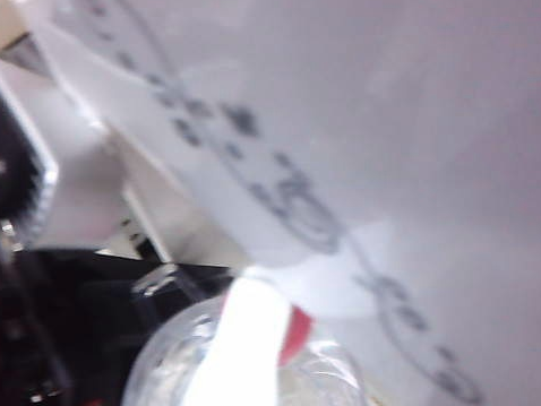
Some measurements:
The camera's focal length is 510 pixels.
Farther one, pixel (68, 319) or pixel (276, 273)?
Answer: pixel (68, 319)
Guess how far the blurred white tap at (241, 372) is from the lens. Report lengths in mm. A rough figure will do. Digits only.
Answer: 107
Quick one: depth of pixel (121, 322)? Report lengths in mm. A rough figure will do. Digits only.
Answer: 173
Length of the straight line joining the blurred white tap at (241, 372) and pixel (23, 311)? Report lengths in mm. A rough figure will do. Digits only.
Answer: 88
